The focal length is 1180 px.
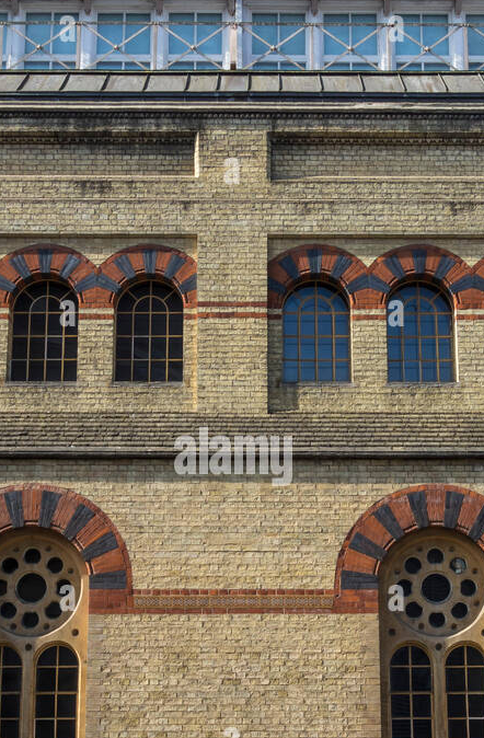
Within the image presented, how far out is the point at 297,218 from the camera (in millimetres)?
17344

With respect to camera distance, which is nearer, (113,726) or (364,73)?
(113,726)

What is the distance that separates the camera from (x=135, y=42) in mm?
39273

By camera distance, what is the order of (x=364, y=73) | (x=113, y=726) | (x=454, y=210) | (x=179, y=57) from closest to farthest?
1. (x=113, y=726)
2. (x=454, y=210)
3. (x=364, y=73)
4. (x=179, y=57)

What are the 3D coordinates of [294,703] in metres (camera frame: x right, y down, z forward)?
(0.67, 4.30, 14.89)

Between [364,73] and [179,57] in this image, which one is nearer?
[364,73]

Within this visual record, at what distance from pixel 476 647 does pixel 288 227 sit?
6.48m

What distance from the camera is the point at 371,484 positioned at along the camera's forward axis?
15.9 m

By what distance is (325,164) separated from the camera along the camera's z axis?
17742mm

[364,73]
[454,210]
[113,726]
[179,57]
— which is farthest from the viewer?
[179,57]

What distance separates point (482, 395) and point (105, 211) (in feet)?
19.6

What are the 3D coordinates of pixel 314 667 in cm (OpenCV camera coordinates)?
(95, 386, 1506)

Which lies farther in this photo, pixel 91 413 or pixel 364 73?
pixel 364 73

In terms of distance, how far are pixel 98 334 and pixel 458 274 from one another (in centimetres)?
523

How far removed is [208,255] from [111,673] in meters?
6.06

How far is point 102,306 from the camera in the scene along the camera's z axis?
17.1 meters

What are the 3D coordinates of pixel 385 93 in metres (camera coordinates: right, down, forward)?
(2.15, -4.09, 18.34)

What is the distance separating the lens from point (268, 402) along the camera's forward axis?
16.6m

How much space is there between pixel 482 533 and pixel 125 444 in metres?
4.95

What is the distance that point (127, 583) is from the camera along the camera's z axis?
15368 mm

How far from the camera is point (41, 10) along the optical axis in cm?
3934

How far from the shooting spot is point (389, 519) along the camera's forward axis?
15.7 m

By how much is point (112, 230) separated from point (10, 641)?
5.98 meters
